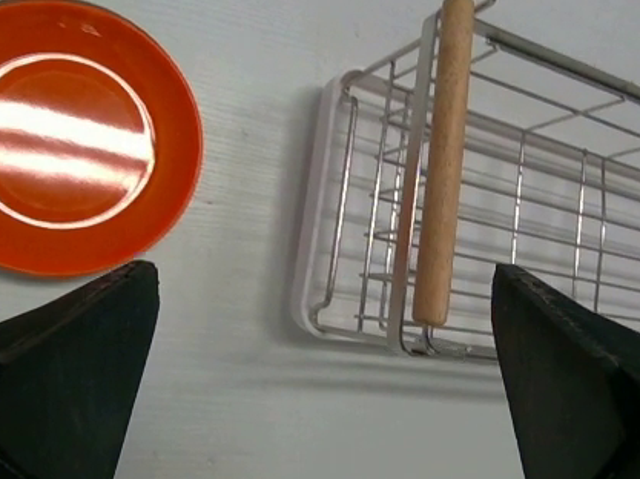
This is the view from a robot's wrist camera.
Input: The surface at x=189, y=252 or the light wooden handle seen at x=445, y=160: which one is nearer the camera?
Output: The light wooden handle seen at x=445, y=160 is closer to the camera.
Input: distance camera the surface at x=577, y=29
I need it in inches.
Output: About 21.4 inches from the camera.
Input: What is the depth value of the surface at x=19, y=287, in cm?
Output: 34.1 centimetres from the camera.
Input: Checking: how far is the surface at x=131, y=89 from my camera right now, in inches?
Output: The surface at x=131, y=89 sits about 14.2 inches away.
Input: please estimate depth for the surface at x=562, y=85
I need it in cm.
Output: 53.1 centimetres or so.
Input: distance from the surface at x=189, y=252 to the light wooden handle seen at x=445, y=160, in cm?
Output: About 19.2 centimetres apart.
